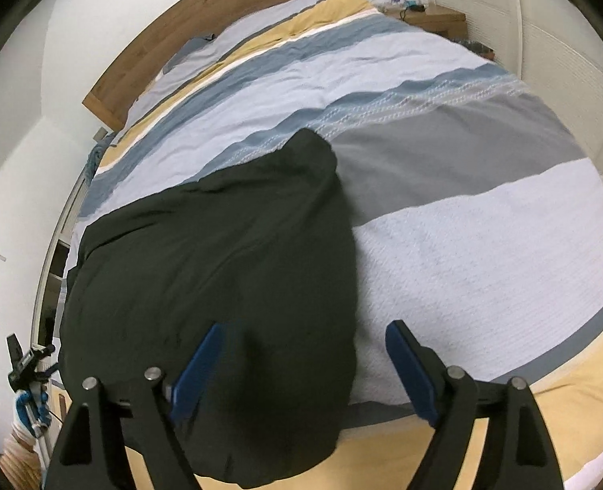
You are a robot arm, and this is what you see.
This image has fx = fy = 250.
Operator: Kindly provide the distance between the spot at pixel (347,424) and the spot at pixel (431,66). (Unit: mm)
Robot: 566 mm.
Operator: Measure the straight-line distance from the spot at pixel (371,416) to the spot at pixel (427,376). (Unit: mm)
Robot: 145 mm.
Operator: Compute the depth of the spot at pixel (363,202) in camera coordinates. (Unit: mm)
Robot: 259 mm.
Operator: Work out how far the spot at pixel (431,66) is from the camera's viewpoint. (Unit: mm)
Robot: 328 mm.
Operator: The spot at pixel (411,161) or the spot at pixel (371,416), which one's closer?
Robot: The spot at pixel (371,416).
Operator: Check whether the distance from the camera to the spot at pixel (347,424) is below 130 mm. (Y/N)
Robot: N.
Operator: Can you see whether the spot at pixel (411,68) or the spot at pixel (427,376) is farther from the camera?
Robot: The spot at pixel (411,68).
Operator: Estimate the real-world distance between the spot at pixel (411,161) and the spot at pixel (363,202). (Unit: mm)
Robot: 81 mm.
